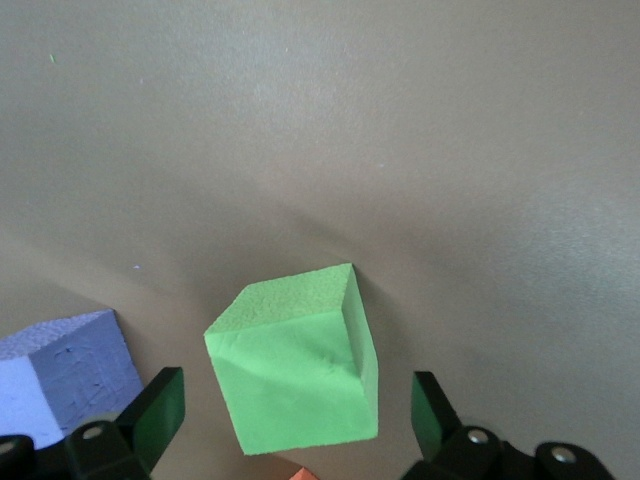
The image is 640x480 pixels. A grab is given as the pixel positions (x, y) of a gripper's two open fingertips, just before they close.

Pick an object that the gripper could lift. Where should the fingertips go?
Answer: [[216, 300], [393, 363]]

